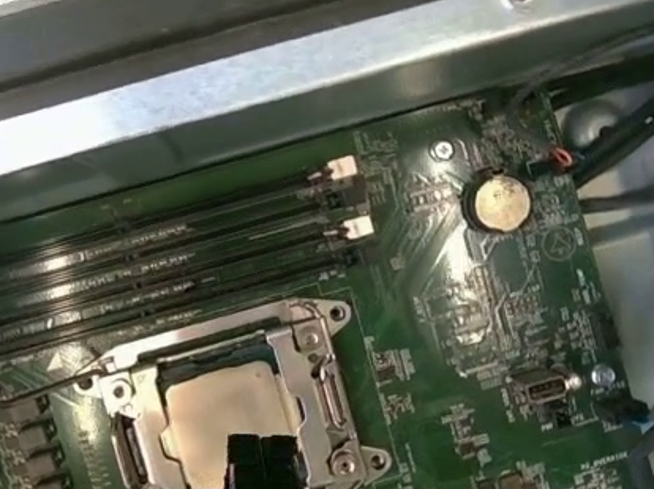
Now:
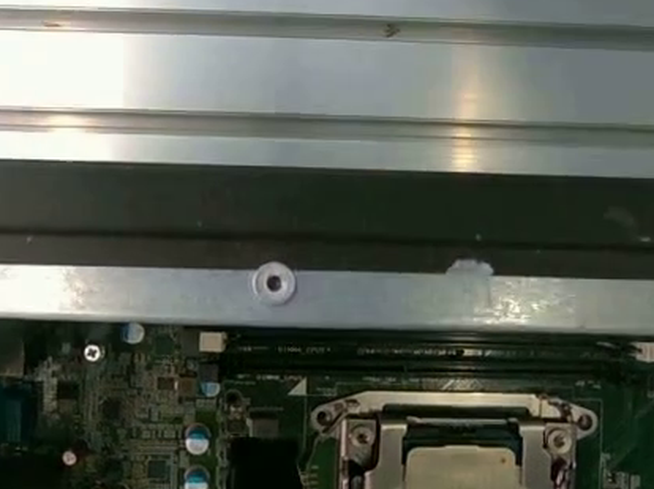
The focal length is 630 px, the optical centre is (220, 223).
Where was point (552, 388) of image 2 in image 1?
[297, 291]
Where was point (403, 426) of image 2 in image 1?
[153, 369]
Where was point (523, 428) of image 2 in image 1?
[270, 336]
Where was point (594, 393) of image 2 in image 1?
[341, 283]
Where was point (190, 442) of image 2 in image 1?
out of view
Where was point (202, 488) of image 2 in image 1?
out of view
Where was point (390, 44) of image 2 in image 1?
hidden
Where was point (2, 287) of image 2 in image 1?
out of view
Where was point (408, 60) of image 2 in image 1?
hidden
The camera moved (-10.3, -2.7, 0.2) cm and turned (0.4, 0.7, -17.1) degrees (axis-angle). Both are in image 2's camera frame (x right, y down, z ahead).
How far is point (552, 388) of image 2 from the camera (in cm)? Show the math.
Match in image 1: (297, 291)
Lens distortion: small
Without the rotation = (297, 291) rotated by (-0.4, -0.7, 17.1) degrees = (265, 314)
Disparity in x = 265 - 552 = -287 px
Pixels from centre = 265 - 220 = 45 px
Depth = (focal length * move right - pixels from centre * move ahead) / disparity = (630 * (-10.3) - 45 * 0.2) / (-287) = (-6489 - 9) / (-287) = -6498 / (-287) = 22.6 cm
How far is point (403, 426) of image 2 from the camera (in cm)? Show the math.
Match in image 1: (153, 369)
Lens distortion: small
Without the rotation = (153, 369) rotated by (-0.4, -0.7, 17.1) degrees = (104, 346)
Disparity in x = 104 - 403 = -299 px
Pixels from centre = 104 - 220 = -116 px
Depth = (focal length * move right - pixels from centre * move ahead) / disparity = (630 * (-10.3) - (-116) * 0.2) / (-299) = (-6489 - (-23.2)) / (-299) = -6465.8 / (-299) = 21.6 cm
